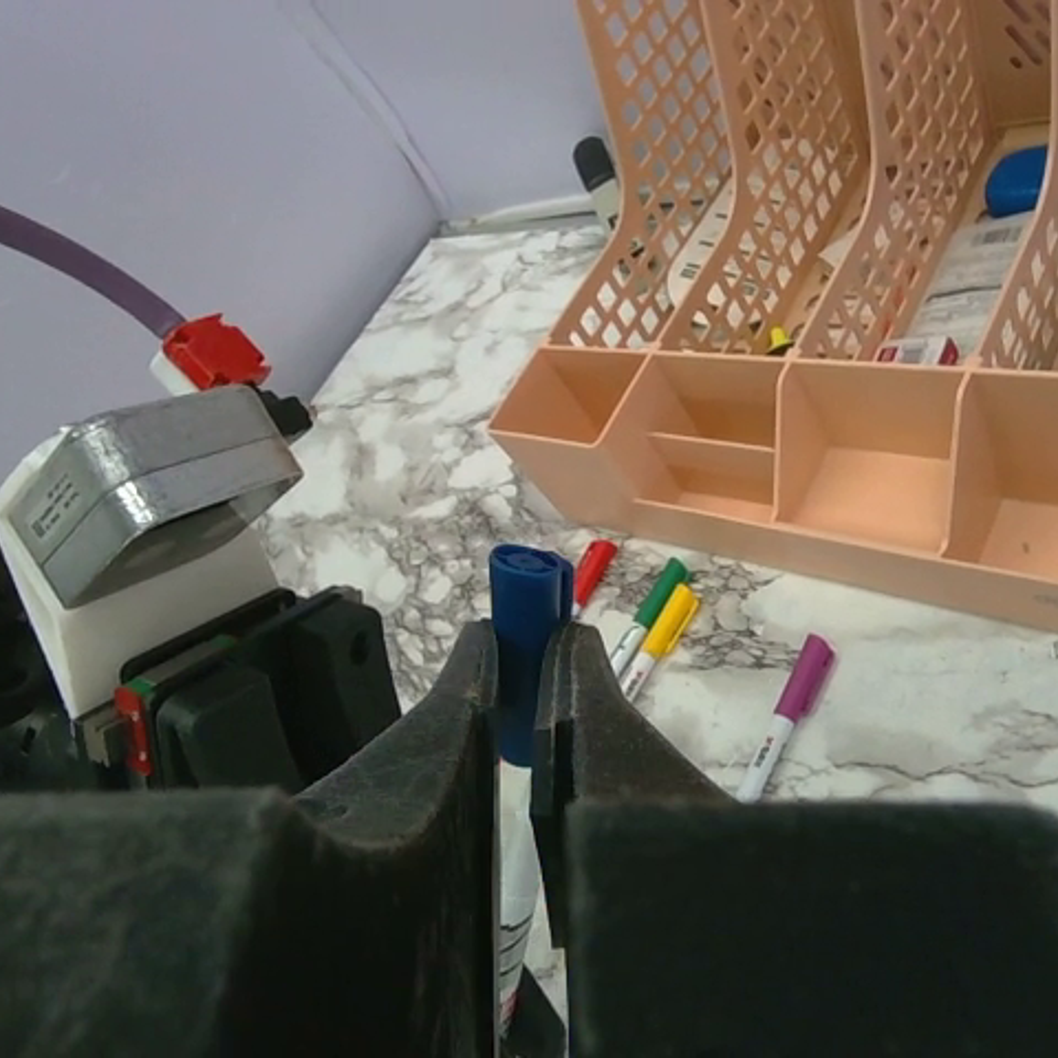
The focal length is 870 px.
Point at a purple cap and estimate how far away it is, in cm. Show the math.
Position in the image: (816, 660)
Edge pixels: (789, 719), (823, 640)
Size in the image = √((823 − 789)² + (719 − 640)²) = 86 px
Physical size ≈ 3.9 cm
Depth = focal length × physical size / size in the image = 870 × 3.9 / 86 = 39.5 cm
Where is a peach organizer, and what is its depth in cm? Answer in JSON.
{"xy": [796, 137], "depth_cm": 51.0}
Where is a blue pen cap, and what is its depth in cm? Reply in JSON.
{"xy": [532, 583], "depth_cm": 13.6}
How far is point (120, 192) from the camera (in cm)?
67.8
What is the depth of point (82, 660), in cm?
17.7
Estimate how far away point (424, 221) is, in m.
0.885
